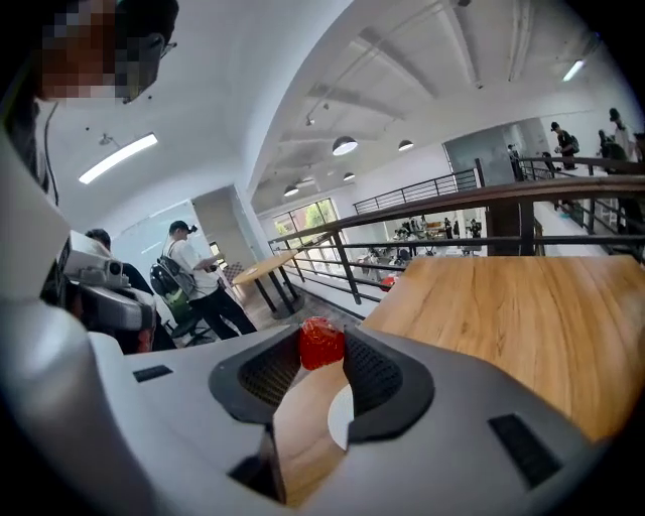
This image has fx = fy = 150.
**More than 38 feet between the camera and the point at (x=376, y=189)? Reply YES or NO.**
NO

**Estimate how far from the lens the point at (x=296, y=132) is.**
11.0 feet

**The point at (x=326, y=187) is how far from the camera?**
21.5 feet

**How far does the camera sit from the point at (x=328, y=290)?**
6.9 feet

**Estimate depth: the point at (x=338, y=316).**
5.3 feet

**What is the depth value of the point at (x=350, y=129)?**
12.9 feet

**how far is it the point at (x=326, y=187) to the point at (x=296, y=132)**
10.8 feet

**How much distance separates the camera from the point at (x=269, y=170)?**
16.3 feet

